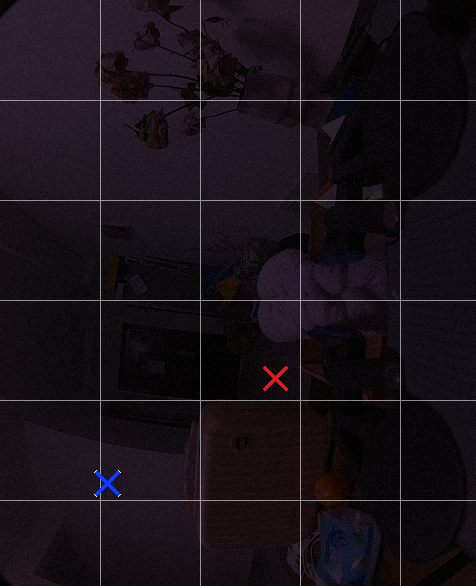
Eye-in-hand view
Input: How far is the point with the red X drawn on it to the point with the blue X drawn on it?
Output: 2.21 m.
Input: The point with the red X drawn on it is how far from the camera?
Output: 2.97 m.
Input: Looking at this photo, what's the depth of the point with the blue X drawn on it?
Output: 2.03 m.
